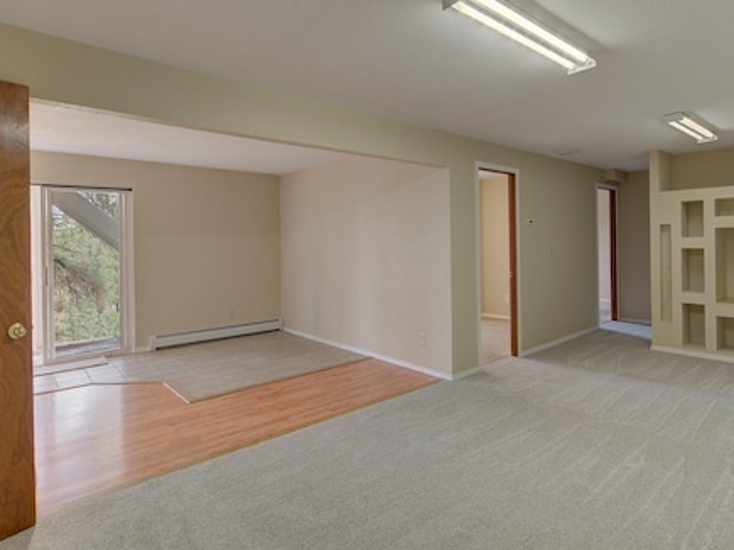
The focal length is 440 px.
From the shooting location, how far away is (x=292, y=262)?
24.4 feet

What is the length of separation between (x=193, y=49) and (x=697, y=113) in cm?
402

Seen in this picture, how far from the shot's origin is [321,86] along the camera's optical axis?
316cm

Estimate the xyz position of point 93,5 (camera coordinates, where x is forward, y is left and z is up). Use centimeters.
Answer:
(221, 124, 126)

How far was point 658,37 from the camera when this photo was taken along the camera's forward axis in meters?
2.13

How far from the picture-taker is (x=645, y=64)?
2.48 m

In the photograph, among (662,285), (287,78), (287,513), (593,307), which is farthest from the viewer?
(593,307)

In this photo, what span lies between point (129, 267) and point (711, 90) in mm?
6831

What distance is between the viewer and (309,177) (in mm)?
6858

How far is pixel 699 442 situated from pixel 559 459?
1035 millimetres

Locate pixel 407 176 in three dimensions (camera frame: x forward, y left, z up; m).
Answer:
(4.92, -0.49, 1.12)

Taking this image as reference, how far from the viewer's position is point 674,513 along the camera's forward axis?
212 centimetres

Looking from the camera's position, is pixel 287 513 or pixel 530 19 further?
pixel 287 513

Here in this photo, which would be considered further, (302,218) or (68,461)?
(302,218)

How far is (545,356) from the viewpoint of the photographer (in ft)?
17.1

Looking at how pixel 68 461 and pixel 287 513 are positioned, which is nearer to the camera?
pixel 287 513

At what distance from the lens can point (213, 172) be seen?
709cm

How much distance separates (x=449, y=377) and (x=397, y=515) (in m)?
2.29

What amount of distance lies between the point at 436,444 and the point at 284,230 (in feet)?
17.2

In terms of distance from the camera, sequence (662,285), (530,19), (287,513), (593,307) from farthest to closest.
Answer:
(593,307)
(662,285)
(287,513)
(530,19)

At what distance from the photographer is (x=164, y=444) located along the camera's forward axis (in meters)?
3.51

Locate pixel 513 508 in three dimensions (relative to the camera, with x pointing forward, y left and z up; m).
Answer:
(2.31, -0.79, -1.23)

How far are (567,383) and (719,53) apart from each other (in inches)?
120
